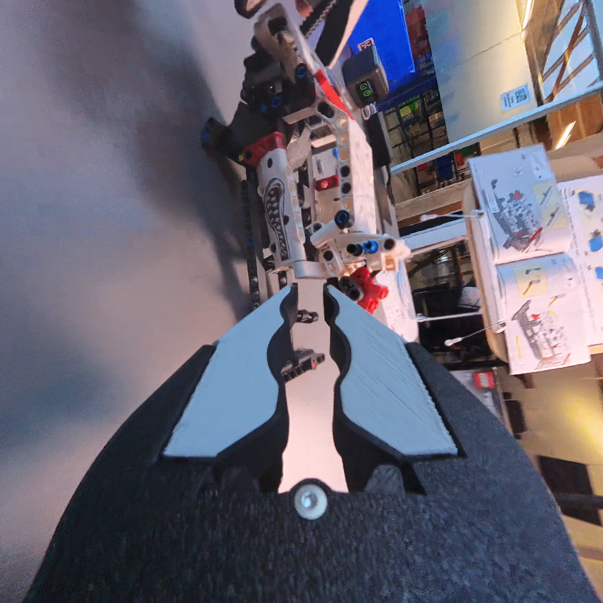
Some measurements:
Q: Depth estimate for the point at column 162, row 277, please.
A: approx. 141 mm
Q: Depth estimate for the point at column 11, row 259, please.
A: approx. 97 mm
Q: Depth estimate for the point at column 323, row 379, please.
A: approx. 251 mm
